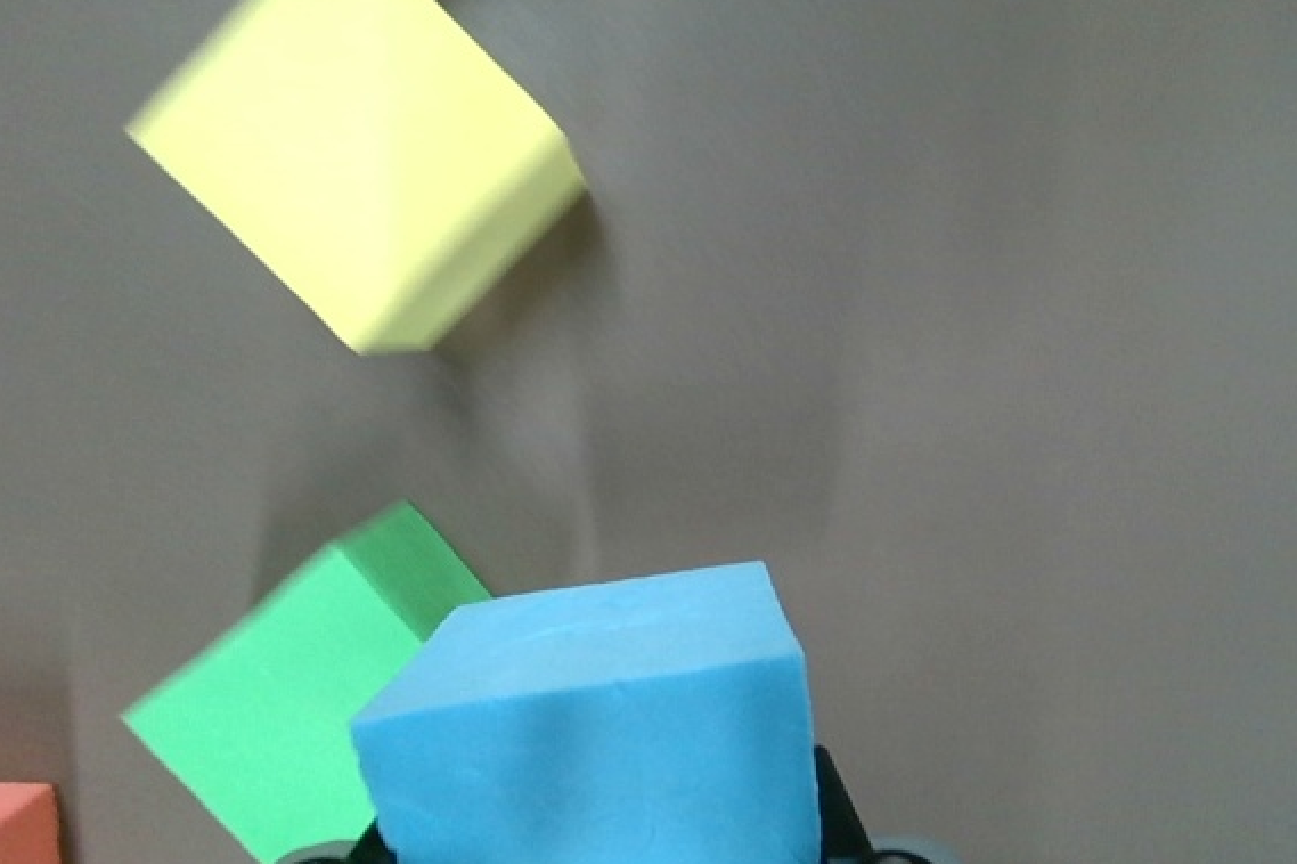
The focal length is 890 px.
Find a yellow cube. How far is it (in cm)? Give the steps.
Location: (343, 126)
Edge pixels: (255, 253), (465, 34)
Span in the image = √((465 - 255)² + (253 - 34)²) = 303 px
Physical span ≈ 6.1 cm
Distance = focal length · physical span / span in the image = 890 · 6.1 / 303 = 17.9 cm
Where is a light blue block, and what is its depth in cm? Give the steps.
Location: (584, 764)
Edge pixels: (383, 833), (812, 776)
Span in the image = √((812 - 383)² + (833 - 776)²) = 433 px
Physical span ≈ 5.7 cm
Distance = focal length · physical span / span in the image = 890 · 5.7 / 433 = 11.7 cm
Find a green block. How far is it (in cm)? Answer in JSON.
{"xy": [251, 721], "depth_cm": 19.1}
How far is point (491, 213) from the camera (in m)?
0.179
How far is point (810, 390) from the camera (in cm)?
24.3
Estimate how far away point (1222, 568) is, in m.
0.255
